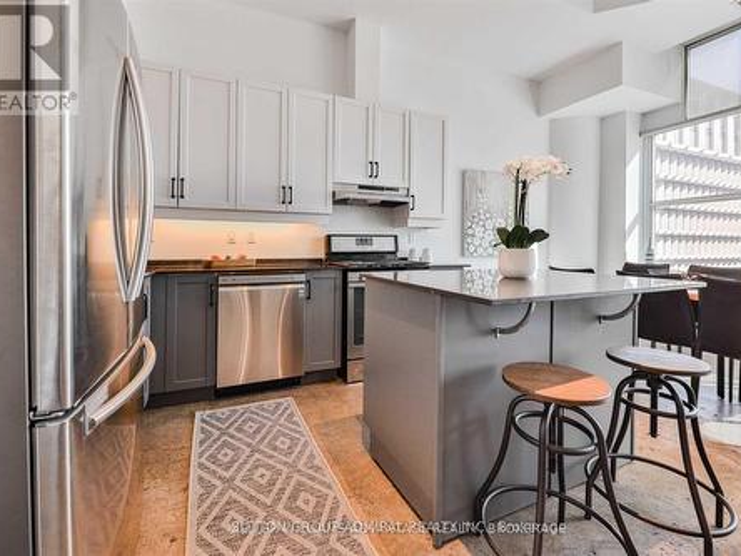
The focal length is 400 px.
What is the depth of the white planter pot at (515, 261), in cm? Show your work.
Edges: (497, 263), (537, 263)
True span ≈ 19.7 cm
Span in the image = 537 - 497 = 40 px
Depth = focal length * true span / span in the image = 400 * 19.7 / 40 = 197.0 cm
